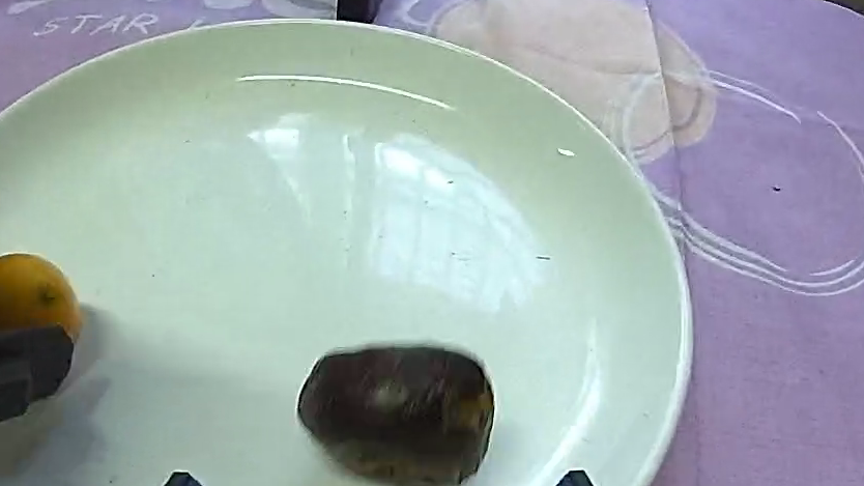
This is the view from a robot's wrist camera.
Prompt: Would the test x < width / 2 evaluate to true for the plate at pixel (254, 200)?
Response: yes

Prompt: Suppose I mirror this picture across its horizontal axis. Would the plate at pixel (254, 200) then appear on the left or right?
Response: left

